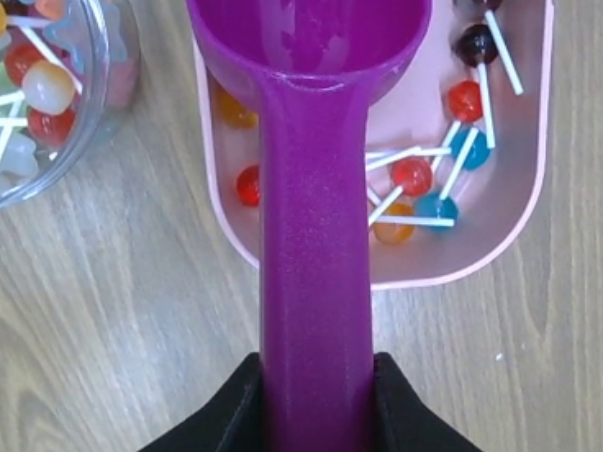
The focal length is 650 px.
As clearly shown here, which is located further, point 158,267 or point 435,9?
point 158,267

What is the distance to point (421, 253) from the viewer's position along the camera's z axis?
0.227 meters

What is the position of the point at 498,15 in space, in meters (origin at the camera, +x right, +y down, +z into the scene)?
(0.067, -0.071, 0.220)

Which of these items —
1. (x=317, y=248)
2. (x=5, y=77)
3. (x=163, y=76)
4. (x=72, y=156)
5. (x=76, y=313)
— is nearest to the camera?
(x=317, y=248)

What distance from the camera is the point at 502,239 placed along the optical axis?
0.210 metres

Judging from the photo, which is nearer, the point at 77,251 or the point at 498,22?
the point at 498,22

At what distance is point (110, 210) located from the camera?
23.6 cm

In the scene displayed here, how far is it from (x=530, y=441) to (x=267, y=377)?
199mm

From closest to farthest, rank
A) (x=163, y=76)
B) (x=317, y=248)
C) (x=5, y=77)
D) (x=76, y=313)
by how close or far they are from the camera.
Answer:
1. (x=317, y=248)
2. (x=5, y=77)
3. (x=163, y=76)
4. (x=76, y=313)

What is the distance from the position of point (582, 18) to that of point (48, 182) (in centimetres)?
18.3

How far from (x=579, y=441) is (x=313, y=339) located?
0.696 feet

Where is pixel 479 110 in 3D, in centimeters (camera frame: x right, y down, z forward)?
(6.2, -4.0, 22.4)

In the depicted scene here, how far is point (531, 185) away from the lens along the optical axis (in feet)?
0.679

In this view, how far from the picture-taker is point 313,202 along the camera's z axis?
132 millimetres

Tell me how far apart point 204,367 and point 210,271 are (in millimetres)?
41

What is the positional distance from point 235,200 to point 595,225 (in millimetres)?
141

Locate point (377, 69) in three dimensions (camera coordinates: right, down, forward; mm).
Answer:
(17, -34, 143)

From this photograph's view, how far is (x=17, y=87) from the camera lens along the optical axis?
201 mm

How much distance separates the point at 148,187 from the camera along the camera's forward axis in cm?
23.5

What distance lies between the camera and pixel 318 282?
0.126 m

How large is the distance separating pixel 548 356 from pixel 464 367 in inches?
1.44

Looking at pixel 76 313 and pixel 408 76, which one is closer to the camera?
pixel 408 76

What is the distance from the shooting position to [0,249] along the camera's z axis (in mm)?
238
